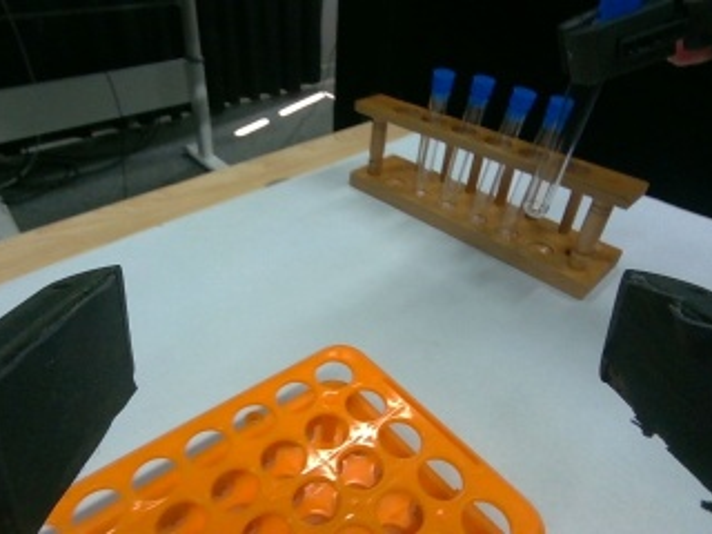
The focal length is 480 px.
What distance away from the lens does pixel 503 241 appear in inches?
15.72

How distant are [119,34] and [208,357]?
1965 millimetres

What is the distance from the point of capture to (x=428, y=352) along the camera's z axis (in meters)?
0.32

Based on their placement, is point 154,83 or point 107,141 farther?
point 107,141

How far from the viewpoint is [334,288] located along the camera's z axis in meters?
0.36

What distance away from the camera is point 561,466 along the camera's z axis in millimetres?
259

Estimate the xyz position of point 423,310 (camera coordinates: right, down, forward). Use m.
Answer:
(0.047, 0.031, 0.347)

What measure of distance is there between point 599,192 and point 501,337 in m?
0.12

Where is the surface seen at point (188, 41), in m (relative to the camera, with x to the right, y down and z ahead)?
(-0.578, -0.777, 1.618)

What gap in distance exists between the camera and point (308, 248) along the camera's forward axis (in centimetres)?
39.9

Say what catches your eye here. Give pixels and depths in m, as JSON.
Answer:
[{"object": "wooden rack", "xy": [503, 234], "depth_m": 0.403}, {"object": "orange rack", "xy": [317, 468], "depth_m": 0.193}]

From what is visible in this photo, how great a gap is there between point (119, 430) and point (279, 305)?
0.13 m

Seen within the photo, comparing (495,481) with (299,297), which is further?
(299,297)

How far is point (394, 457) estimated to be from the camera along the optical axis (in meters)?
0.20

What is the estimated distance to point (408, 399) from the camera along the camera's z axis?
22.3cm

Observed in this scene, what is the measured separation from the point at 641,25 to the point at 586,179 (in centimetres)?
13.8

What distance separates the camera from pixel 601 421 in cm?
28.3

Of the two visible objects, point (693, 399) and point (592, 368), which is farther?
point (592, 368)
